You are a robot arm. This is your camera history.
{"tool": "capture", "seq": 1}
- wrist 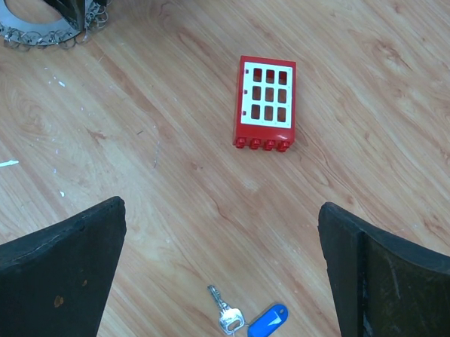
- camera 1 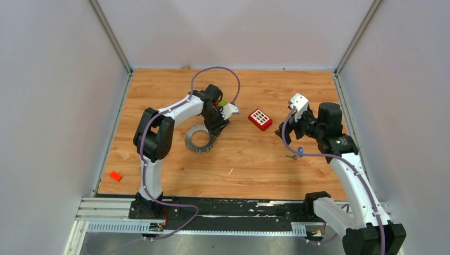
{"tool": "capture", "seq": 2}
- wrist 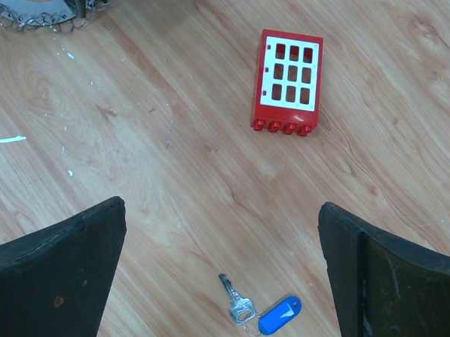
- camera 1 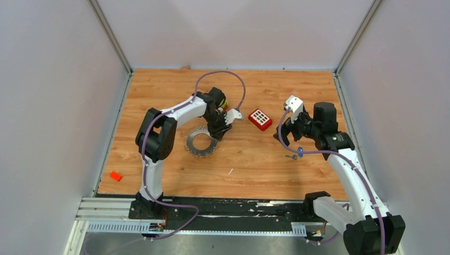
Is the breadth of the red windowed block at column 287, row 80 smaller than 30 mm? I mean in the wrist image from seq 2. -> No.
